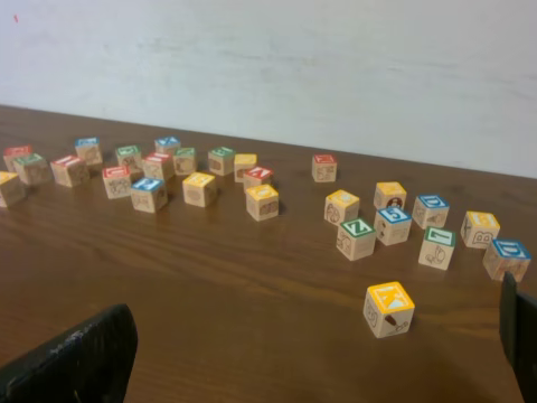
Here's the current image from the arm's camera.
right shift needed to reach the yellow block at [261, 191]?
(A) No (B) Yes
(A)
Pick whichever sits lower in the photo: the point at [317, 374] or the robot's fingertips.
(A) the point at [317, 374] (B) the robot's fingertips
(A)
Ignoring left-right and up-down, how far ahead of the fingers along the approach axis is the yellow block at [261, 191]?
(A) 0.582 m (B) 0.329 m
(B)
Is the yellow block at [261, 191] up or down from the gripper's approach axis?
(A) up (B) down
(B)
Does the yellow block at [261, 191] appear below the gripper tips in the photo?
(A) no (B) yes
(A)
